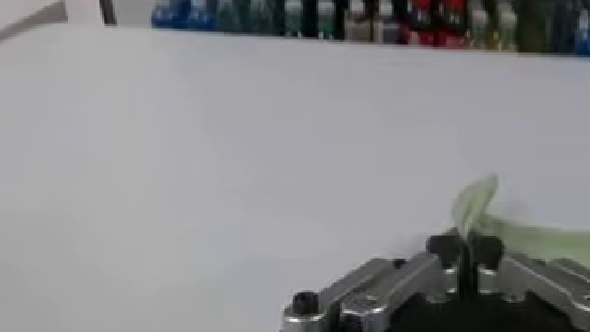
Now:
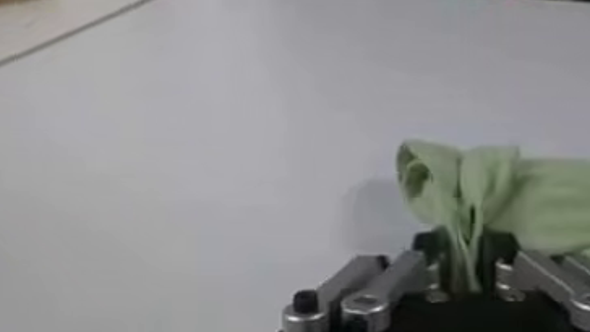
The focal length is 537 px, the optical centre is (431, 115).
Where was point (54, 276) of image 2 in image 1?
out of view
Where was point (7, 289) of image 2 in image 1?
out of view
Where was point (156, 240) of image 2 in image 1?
out of view
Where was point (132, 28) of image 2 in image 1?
out of view
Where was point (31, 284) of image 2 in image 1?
out of view
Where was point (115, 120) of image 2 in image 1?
out of view
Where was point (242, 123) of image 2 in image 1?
out of view
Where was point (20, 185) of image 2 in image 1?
out of view
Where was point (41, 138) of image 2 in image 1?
out of view
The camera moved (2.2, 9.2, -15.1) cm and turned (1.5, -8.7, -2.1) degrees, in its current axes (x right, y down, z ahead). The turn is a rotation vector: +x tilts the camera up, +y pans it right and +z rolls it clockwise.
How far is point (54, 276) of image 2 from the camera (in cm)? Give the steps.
Match in image 1: out of view, so can't triangulate
Depth ≈ 21.4 cm
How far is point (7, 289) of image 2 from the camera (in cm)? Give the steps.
Match in image 1: out of view, so can't triangulate
Depth ≈ 20.8 cm
